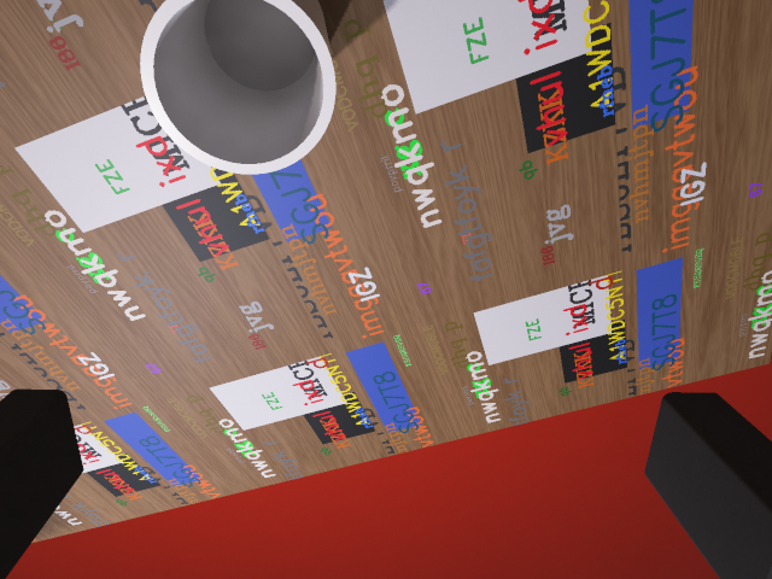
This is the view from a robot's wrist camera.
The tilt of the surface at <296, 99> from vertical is 3 deg.
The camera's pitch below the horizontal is 51 deg.
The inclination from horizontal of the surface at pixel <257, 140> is 87 deg.
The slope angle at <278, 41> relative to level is 0 deg.
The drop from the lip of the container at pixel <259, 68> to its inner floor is 74 mm.
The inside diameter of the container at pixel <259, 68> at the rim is 58 mm.
